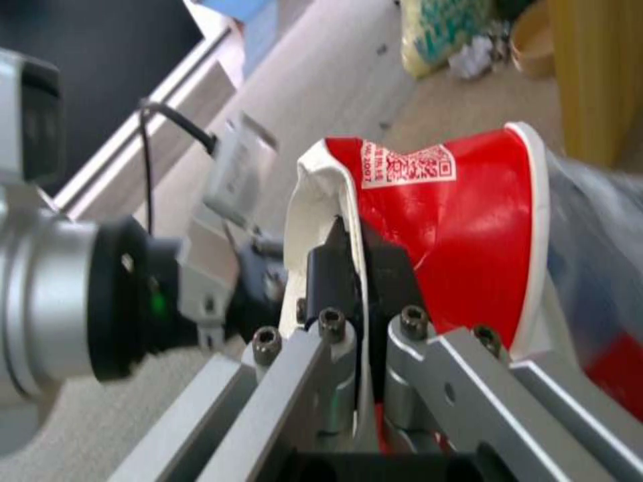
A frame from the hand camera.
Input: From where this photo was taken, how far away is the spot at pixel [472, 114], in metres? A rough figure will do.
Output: Roughly 0.82 meters.
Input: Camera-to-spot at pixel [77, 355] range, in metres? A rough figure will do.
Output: Roughly 0.15 meters.
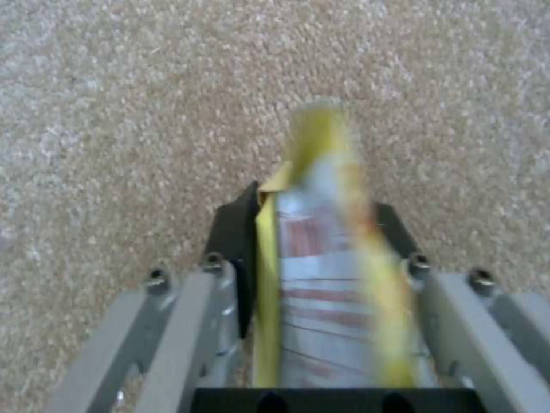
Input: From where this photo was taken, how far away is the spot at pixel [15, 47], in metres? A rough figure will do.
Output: Roughly 0.16 meters.
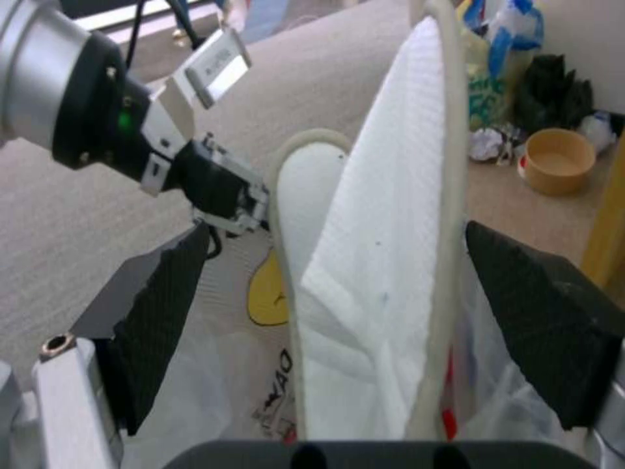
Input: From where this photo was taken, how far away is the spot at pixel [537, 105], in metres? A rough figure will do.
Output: Roughly 0.88 meters.
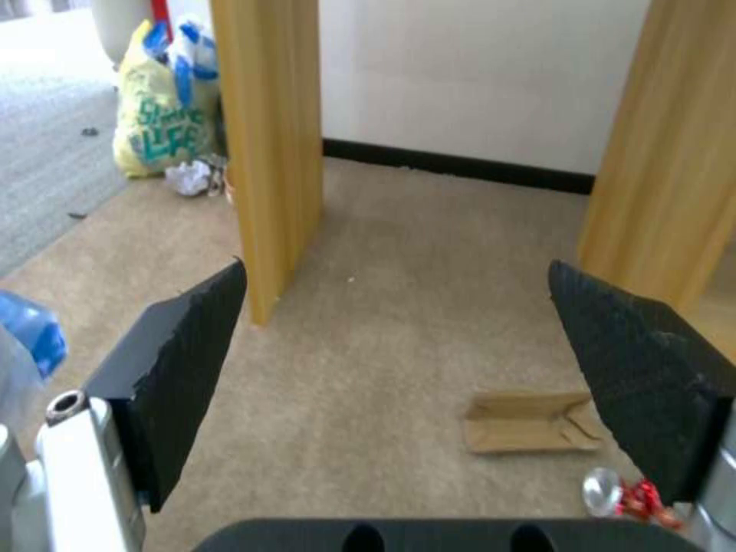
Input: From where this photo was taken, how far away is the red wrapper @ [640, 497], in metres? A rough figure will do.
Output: Roughly 0.49 meters.
